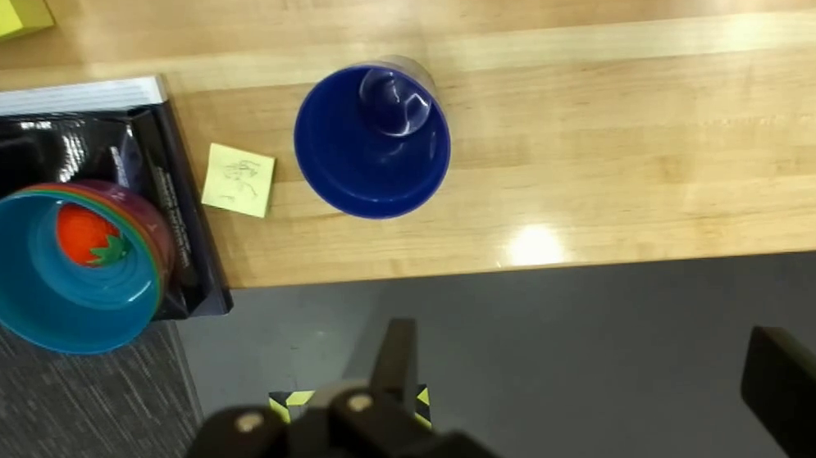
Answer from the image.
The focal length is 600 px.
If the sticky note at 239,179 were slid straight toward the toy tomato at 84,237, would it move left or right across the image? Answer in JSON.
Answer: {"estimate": "left"}
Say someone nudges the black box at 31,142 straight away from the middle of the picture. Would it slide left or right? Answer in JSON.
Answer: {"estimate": "left"}
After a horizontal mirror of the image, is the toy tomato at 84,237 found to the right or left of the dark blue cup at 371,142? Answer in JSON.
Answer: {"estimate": "right"}
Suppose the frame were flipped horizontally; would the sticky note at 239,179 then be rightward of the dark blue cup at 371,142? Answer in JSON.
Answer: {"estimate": "yes"}
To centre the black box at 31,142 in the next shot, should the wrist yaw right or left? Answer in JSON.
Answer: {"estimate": "left"}
